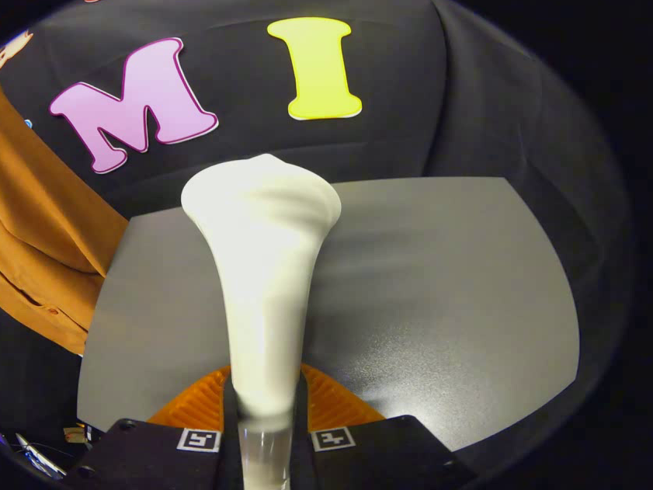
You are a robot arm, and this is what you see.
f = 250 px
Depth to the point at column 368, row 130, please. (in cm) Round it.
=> 60 centimetres.
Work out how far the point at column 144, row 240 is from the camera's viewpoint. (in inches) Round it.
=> Close to 9 inches.
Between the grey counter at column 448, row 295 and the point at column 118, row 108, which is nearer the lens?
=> the grey counter at column 448, row 295
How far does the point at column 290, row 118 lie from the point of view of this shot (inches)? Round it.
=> I'd say 21 inches.
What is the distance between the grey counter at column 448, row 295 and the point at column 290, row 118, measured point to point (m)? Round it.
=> Just about 0.54 metres.
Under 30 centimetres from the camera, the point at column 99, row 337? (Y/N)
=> Y
